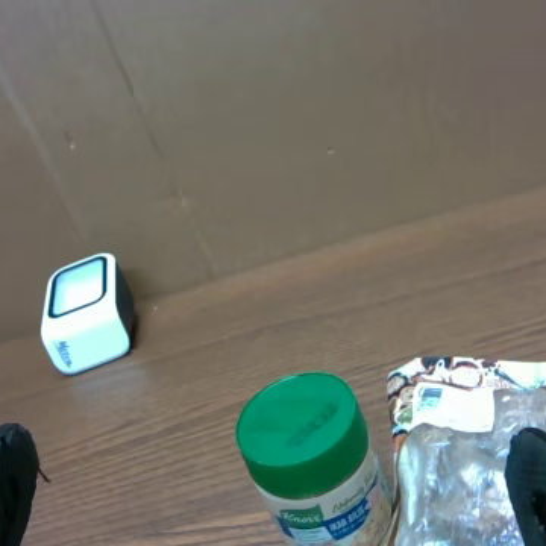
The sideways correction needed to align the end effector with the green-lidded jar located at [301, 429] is 1.2 centimeters right.
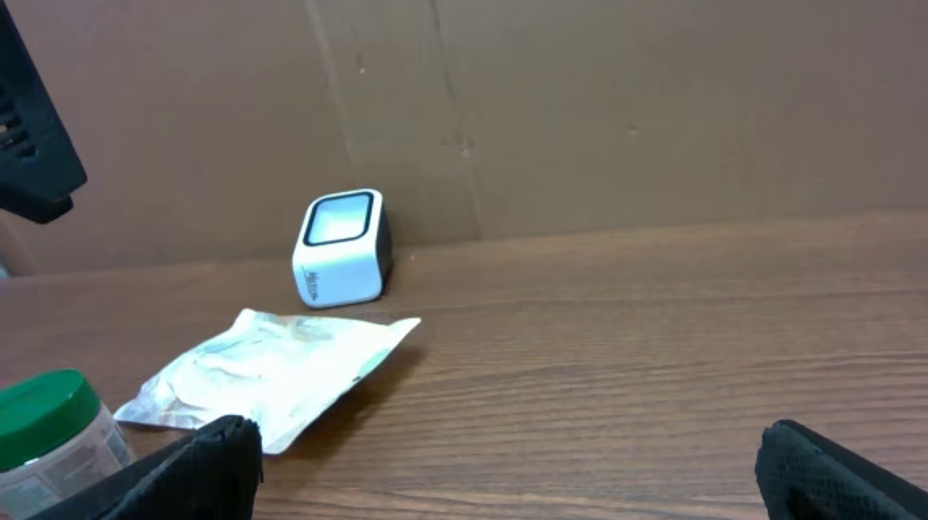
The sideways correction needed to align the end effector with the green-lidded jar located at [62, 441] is 27.6 centimeters left.
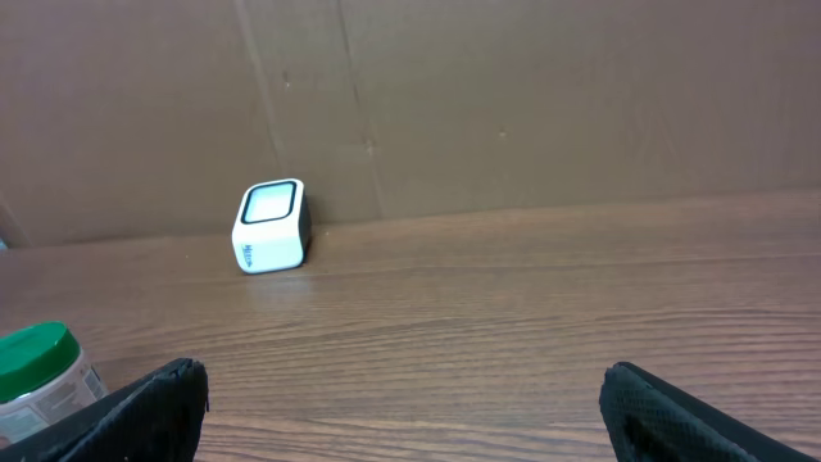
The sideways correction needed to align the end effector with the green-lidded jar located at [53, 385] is 27.5 centimeters left.
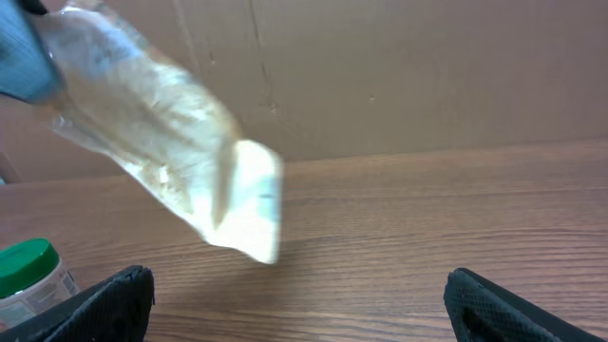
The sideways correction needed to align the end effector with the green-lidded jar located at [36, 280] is 27.6 centimeters left.
